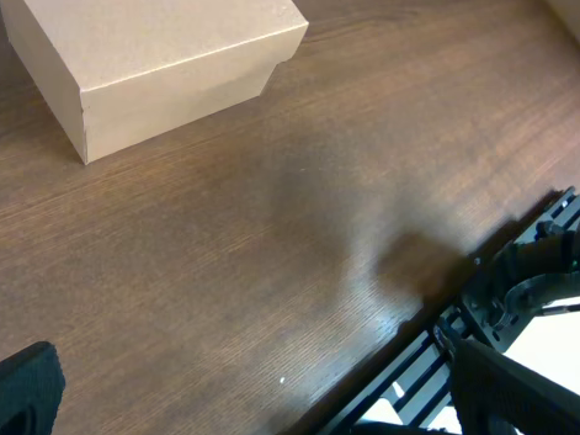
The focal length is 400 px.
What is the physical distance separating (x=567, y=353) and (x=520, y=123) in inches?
12.55

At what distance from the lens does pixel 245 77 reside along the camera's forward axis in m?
0.350

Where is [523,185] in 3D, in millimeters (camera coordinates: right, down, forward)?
(311, -43, 555)

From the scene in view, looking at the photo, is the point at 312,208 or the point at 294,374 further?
the point at 312,208

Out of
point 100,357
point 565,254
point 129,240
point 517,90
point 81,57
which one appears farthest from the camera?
point 517,90

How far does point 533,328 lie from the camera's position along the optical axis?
1.527ft

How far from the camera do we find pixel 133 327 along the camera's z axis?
0.290 metres

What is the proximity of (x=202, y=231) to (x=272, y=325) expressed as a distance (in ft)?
0.328

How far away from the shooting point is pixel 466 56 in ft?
2.002

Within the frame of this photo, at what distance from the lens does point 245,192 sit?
0.370 metres

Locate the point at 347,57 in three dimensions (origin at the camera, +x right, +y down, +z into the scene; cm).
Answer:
(7.0, -19.6, 49.7)

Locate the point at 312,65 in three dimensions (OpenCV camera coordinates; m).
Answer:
(0.025, -0.175, 0.466)

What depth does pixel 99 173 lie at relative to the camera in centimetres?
31.7

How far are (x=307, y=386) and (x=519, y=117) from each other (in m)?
0.512

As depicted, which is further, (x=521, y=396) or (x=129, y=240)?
(x=129, y=240)

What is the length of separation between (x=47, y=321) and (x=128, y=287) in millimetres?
59

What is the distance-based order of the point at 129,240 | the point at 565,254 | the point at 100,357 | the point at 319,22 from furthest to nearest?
1. the point at 319,22
2. the point at 565,254
3. the point at 129,240
4. the point at 100,357

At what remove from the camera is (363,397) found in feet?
1.077

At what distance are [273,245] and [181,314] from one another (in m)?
0.103

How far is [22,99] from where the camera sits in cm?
31.1

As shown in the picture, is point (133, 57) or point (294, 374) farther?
point (294, 374)

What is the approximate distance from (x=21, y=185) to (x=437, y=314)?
386mm

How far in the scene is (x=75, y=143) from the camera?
30.2 centimetres
